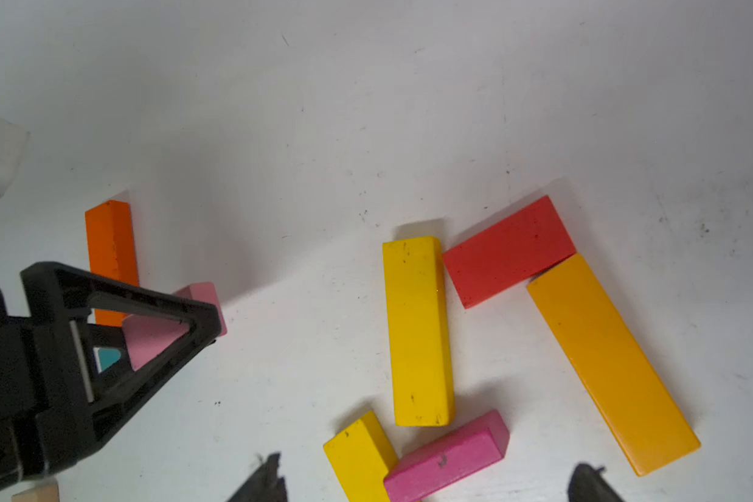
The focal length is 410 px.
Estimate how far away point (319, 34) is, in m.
0.265
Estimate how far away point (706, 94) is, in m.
0.196
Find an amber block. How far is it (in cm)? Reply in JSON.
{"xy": [614, 364], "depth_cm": 18.4}
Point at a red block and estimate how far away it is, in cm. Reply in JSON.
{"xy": [510, 251], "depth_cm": 20.2}
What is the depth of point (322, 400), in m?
0.243
